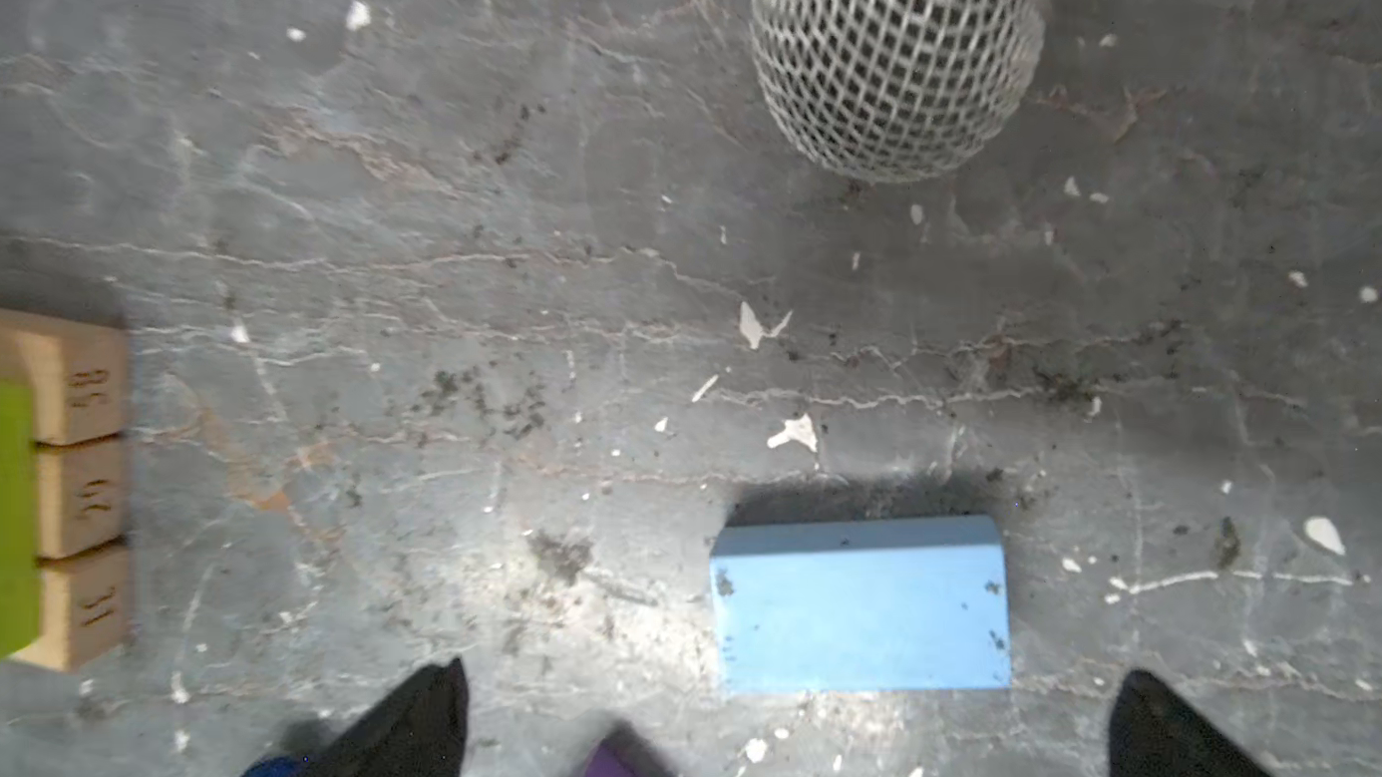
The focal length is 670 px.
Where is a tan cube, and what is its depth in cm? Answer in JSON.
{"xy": [87, 582], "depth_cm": 16.5}
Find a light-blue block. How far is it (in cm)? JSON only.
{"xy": [871, 603], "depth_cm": 13.6}
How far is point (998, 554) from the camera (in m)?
0.13
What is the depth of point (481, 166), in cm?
15.2
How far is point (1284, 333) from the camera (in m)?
0.14
